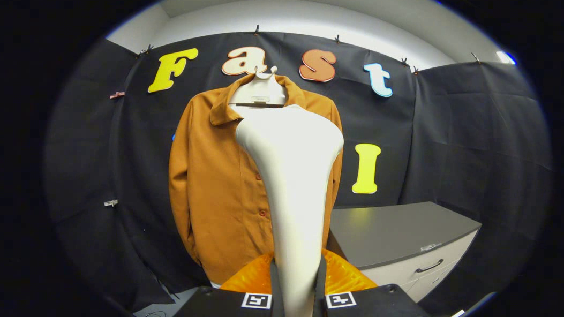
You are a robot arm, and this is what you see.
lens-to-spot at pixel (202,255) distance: 0.361 metres
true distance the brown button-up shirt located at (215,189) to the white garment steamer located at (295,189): 0.329 metres
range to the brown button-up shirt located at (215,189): 0.381 metres
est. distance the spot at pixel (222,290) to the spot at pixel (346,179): 0.903 metres
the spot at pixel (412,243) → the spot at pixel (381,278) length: 0.115 metres
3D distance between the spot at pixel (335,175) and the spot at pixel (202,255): 0.425 metres
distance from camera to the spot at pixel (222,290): 0.061 metres
